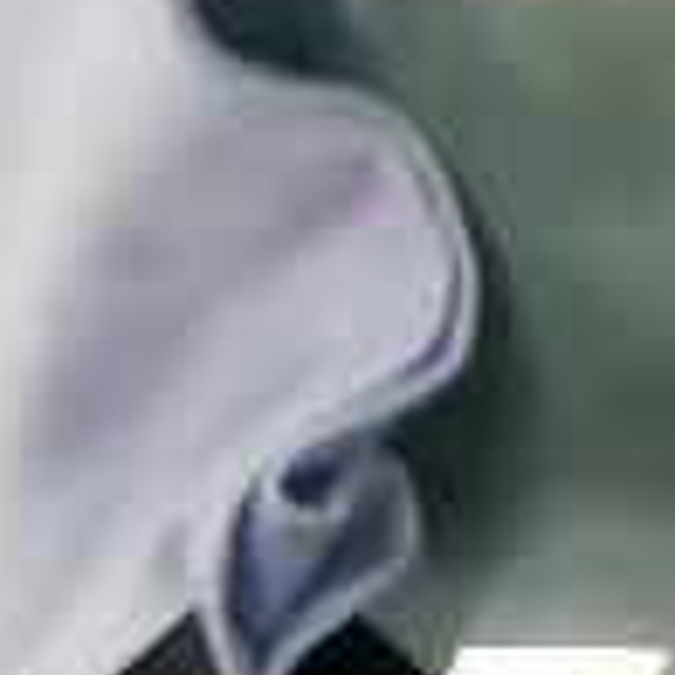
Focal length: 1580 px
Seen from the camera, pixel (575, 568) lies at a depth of 160mm.
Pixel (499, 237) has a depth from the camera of 147mm.
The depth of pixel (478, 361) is 155mm.
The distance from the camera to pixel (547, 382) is 152mm.
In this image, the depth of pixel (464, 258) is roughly 148mm.
